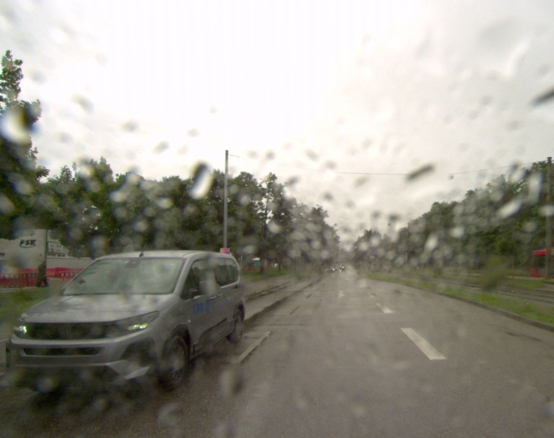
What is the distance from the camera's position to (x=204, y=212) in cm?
4769

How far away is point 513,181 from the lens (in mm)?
70461

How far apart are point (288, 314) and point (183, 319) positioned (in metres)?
8.22

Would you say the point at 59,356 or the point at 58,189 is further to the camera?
the point at 58,189

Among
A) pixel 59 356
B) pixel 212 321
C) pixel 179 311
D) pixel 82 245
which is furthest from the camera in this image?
pixel 82 245

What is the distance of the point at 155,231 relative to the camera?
18486 millimetres

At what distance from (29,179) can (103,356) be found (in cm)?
874

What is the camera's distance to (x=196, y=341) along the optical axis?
5.64 metres

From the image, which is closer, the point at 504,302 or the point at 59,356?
the point at 59,356

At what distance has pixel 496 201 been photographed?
71.8 m

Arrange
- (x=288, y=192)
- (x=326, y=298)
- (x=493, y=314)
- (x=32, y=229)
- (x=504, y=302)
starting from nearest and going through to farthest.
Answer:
1. (x=493, y=314)
2. (x=504, y=302)
3. (x=326, y=298)
4. (x=32, y=229)
5. (x=288, y=192)

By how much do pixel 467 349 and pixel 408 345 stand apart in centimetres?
111

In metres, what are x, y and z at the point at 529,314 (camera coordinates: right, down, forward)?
(6.62, 2.47, 9.06)

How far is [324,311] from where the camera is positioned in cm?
1313

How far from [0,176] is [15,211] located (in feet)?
2.85

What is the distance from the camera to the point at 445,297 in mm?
16301

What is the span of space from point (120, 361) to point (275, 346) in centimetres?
389

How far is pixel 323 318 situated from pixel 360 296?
312 inches

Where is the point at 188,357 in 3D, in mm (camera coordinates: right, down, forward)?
(-1159, 1890, 5275)

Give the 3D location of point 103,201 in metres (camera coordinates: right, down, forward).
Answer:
(-7.14, -0.59, 17.92)

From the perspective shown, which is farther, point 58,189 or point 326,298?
point 58,189

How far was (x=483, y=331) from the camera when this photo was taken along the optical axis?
807 cm

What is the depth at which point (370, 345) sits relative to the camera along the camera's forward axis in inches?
289
